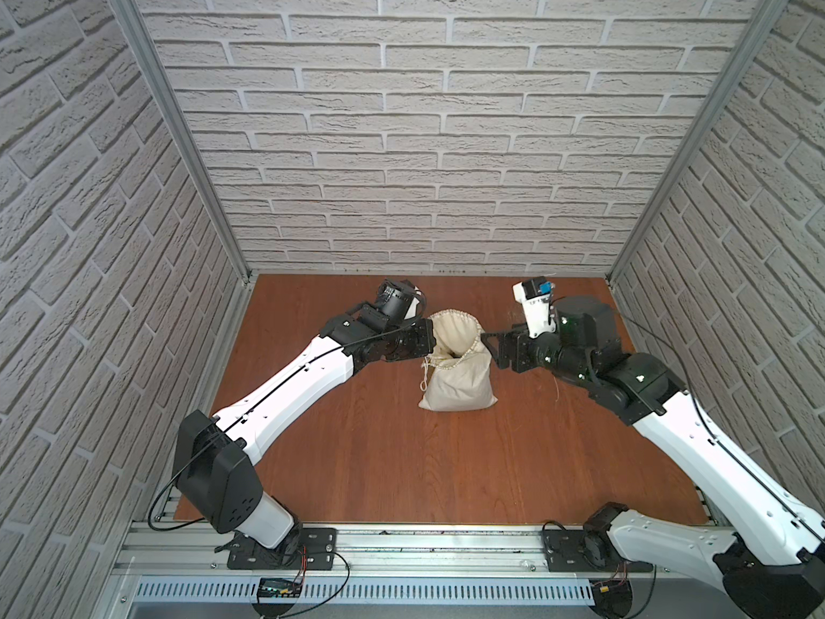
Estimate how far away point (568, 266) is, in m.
1.25
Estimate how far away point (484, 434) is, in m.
0.91
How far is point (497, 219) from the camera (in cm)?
111.5
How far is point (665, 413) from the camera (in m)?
0.45
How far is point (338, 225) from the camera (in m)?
1.13
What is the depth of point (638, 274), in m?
1.16
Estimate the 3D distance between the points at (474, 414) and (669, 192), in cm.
75.8
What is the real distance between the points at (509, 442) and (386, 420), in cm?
29.1
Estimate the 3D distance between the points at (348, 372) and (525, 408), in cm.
57.2
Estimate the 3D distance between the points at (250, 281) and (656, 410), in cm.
113.9
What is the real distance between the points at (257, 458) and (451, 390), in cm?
48.7
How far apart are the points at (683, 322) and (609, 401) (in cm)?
64.8
